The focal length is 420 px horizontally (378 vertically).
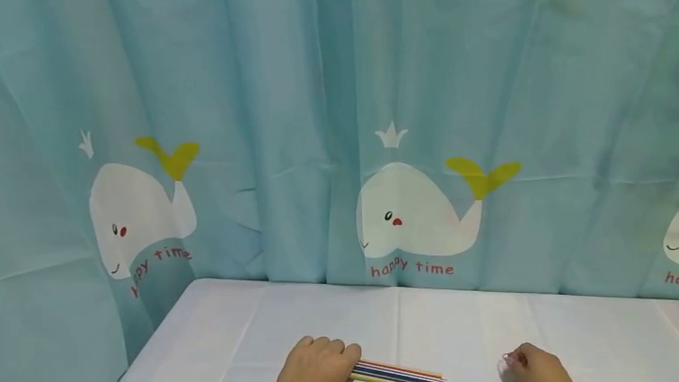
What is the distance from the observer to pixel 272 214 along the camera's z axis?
75.5 centimetres

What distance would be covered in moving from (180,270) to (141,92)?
1.274 ft

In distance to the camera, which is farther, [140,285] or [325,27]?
[140,285]

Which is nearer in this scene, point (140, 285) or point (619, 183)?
point (619, 183)

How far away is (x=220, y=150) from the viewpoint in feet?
2.33

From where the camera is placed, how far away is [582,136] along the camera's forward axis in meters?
0.59

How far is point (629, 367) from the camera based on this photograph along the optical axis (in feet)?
1.99

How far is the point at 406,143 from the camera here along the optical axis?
2.180 ft

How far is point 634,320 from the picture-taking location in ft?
2.27

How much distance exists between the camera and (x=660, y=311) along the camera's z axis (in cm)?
70.4

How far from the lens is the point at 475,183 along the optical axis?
2.158 feet

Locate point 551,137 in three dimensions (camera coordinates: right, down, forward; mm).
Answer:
(317, -90, 598)

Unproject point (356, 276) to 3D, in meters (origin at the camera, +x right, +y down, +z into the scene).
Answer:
(0.034, 0.181, 0.811)

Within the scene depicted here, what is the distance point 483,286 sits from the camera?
31.31 inches

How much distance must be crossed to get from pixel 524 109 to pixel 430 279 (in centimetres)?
40.7

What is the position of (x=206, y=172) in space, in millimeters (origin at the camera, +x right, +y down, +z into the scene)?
(-213, -34, 743)

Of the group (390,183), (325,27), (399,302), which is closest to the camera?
(325,27)

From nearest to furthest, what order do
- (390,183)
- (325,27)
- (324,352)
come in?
1. (324,352)
2. (325,27)
3. (390,183)

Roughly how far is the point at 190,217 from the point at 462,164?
1.626 ft

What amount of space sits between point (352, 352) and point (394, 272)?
0.934ft

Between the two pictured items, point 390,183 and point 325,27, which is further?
point 390,183

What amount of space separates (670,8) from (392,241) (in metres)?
0.57

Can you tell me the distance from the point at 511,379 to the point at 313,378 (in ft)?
0.99
